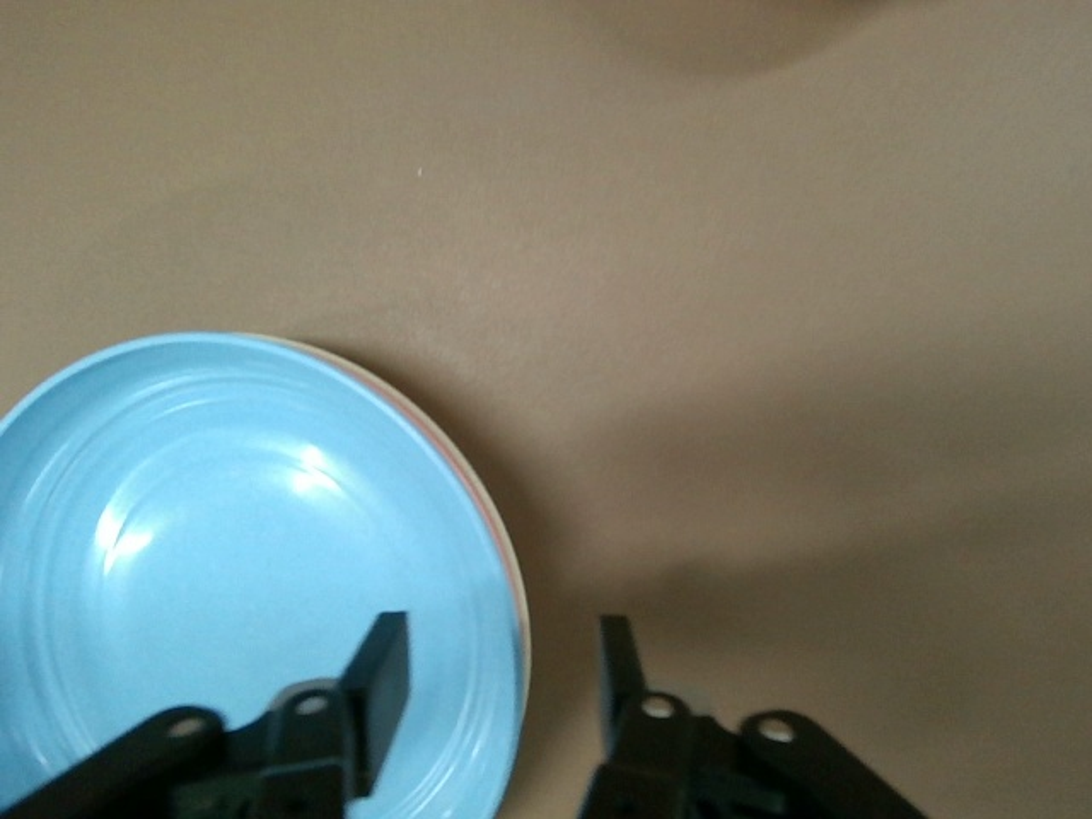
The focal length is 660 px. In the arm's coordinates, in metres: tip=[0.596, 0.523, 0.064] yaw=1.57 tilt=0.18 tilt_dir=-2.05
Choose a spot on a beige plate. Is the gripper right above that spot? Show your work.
Beige plate: at (517, 589)
Where the gripper would land: (530, 609)
Offset right in the picture ≈ -0.003 m
Offset up in the picture ≈ 0.006 m
Picture right, in the arm's axes = (cos(yaw), sin(yaw)) = (cos(1.57), sin(1.57)) = (0.001, 1.000)
Picture up, in the arm's axes = (-sin(yaw), cos(yaw)) = (-1.000, 0.001)
Move = offset right · picture right + offset up · picture up = -0.003 · (0.001, 1.000) + 0.006 · (-1.000, 0.001) = (-0.006, -0.003) m
Goal = tip + move = (0.596, 0.523) + (-0.006, -0.003) = (0.590, 0.520) m
Distance to move = √((-0.006)² + (-0.003)²) = 0.007 m
Lined up (within 0.02 m)? 0.007 < 0.02, so yes
